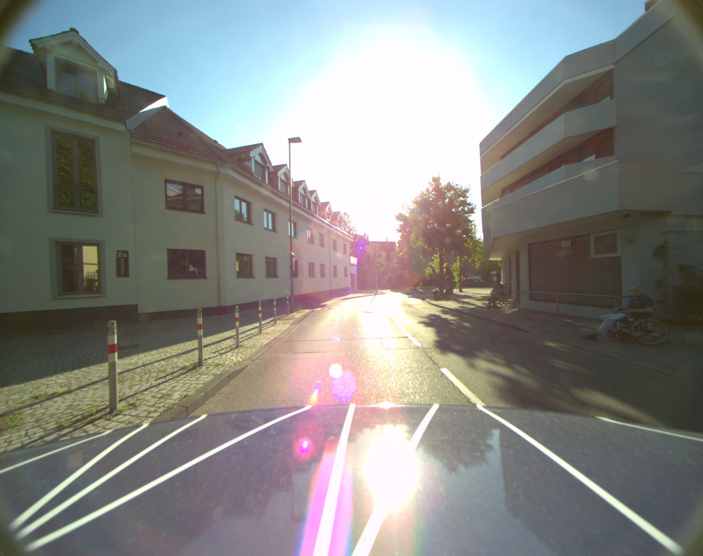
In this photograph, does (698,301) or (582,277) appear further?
(582,277)

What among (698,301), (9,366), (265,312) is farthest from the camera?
(265,312)

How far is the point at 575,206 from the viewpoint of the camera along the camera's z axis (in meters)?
7.57

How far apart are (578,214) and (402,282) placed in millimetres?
36131

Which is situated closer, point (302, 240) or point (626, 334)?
point (626, 334)

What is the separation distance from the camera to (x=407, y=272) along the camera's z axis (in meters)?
42.3

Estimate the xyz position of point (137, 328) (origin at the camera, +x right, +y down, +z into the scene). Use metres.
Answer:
(-7.78, 1.74, 8.90)

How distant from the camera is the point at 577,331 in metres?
7.54

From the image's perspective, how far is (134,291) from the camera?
937 cm

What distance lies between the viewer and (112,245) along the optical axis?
9005mm

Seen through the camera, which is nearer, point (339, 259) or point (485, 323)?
point (485, 323)

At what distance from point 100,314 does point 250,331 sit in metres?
5.57

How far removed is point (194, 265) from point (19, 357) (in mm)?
9175

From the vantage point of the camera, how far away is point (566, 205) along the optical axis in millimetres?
7865

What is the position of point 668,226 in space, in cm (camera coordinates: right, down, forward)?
(952, -164, 745)

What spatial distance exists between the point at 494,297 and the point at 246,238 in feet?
42.4

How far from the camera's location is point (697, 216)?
750cm

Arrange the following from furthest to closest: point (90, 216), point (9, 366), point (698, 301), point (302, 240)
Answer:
point (302, 240) > point (90, 216) > point (698, 301) > point (9, 366)

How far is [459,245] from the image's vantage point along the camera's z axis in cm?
1859

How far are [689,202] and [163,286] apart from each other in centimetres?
1813

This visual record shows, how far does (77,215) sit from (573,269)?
17801 mm

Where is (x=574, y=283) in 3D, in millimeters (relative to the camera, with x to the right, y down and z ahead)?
(8150, 88, 9099)

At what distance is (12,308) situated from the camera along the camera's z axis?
7.61 meters
